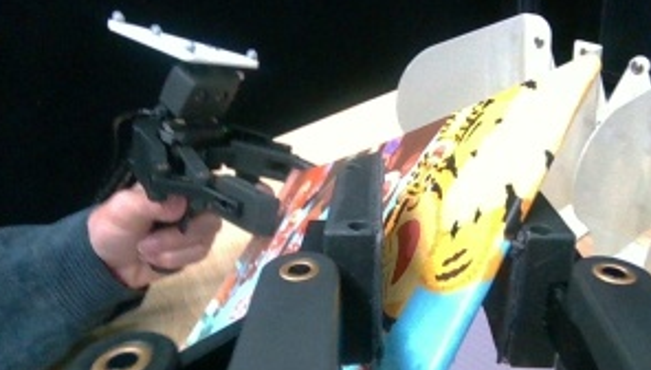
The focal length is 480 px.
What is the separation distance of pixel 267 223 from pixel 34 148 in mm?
933

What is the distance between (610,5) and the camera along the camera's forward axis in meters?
1.340

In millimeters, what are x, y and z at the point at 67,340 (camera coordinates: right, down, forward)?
(-189, 114, 375)

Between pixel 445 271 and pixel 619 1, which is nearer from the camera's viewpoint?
pixel 445 271

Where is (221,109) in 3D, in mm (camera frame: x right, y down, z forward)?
(-71, -53, 339)

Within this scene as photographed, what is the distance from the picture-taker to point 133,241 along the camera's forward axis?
1.151 feet

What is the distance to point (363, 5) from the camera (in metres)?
1.168

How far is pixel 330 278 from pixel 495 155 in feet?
0.146

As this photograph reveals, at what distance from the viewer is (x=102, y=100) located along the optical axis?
3.328 feet

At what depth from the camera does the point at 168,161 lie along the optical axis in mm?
307

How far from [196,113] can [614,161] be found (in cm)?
27.3

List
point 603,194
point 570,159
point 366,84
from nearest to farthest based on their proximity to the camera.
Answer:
1. point 603,194
2. point 570,159
3. point 366,84

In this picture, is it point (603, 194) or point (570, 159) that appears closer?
point (603, 194)

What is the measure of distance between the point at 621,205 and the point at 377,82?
3.318 feet

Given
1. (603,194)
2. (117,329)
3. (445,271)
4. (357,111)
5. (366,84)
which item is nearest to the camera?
(445,271)

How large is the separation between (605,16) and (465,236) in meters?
1.616

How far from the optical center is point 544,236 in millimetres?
75

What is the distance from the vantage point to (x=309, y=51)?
1.165 m

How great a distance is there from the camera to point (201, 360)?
7.1 cm

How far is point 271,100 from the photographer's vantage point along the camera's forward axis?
1.171m

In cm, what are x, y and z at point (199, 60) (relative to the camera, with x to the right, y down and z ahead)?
(-7.6, -7.6, 29.9)

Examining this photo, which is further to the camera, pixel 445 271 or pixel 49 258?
pixel 49 258

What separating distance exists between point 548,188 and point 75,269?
357 millimetres
